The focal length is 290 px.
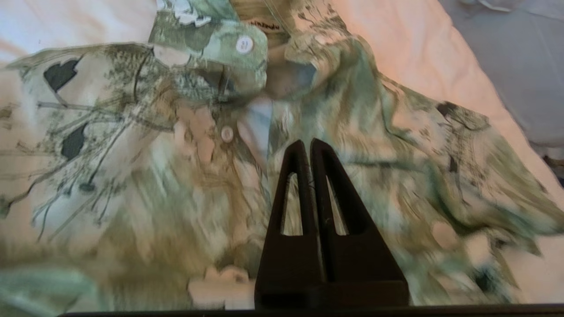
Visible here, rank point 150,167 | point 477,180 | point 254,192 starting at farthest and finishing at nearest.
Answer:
point 477,180 → point 254,192 → point 150,167

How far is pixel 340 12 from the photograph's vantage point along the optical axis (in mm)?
322

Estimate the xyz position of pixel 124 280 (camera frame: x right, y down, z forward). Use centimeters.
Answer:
(-9.4, 7.1, 16.9)

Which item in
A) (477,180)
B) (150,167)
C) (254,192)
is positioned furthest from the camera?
(477,180)

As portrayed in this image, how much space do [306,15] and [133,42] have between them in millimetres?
147

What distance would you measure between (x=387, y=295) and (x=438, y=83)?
351mm

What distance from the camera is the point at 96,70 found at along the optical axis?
18.8cm

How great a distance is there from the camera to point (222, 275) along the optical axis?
0.19 metres

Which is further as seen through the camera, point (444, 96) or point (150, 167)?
point (444, 96)

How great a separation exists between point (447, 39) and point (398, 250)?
31.0cm

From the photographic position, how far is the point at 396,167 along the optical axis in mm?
272

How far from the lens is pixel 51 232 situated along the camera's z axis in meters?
0.17

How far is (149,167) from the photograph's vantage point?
189mm

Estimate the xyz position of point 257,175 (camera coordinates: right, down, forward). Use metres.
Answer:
(-0.021, 0.012, 0.238)

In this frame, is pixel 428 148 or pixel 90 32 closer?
pixel 90 32

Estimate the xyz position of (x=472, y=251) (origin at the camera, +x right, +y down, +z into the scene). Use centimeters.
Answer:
(15.0, 7.0, 22.1)

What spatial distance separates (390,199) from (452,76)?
21.1 cm

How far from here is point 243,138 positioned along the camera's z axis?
0.796 feet

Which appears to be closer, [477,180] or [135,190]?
[135,190]

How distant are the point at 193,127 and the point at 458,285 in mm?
242

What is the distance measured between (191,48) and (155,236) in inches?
5.36

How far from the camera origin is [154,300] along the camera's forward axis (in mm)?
168

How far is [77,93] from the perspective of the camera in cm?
18.3
